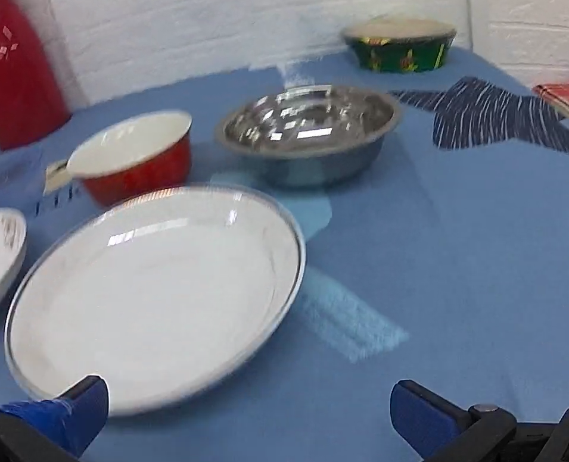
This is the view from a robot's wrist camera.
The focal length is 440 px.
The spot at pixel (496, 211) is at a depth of 278 mm.
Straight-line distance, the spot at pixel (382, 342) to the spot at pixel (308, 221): 113 mm.
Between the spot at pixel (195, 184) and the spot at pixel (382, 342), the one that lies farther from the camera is the spot at pixel (195, 184).
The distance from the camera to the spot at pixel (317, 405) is 185 mm.
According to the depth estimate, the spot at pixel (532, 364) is 180 mm from the camera.
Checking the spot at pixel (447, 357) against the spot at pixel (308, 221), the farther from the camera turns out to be the spot at pixel (308, 221).
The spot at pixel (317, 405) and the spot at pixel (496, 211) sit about 183 mm from each other.
